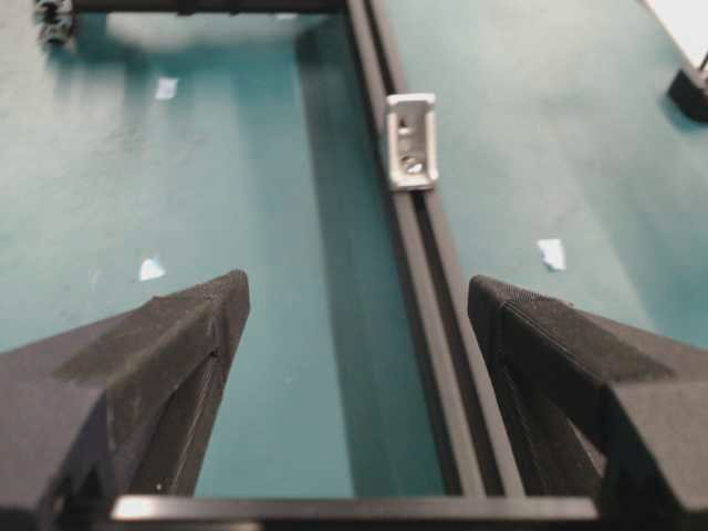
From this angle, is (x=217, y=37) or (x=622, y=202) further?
(x=217, y=37)

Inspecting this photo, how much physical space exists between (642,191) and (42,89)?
0.315 meters

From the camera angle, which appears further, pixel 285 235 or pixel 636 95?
pixel 636 95

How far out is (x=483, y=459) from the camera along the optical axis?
0.714 feet

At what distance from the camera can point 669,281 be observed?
0.319 m

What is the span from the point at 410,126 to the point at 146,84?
16.1 centimetres

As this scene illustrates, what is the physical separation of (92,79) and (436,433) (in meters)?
0.269

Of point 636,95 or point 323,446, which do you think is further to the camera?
point 636,95

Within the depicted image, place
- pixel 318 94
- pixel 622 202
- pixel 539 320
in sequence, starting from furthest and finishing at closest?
pixel 318 94
pixel 622 202
pixel 539 320

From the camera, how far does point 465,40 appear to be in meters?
0.437

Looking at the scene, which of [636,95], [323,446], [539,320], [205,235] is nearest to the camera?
[539,320]

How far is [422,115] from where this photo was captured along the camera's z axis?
0.963 feet

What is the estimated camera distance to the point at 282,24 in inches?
16.66

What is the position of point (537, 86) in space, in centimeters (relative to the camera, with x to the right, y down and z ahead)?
(11.3, -10.2, 41.2)

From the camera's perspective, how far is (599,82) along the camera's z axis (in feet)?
1.374

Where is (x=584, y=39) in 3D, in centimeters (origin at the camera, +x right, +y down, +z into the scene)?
(15.4, -14.2, 44.9)

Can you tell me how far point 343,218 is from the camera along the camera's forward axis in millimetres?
327

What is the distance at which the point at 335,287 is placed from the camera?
30.0 centimetres

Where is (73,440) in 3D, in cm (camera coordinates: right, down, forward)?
(-3.6, 2.4, 9.4)

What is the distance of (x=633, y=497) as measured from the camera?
0.085 m

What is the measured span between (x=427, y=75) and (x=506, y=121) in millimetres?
55

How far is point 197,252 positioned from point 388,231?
0.084 meters

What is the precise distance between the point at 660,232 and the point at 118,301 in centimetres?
25.2
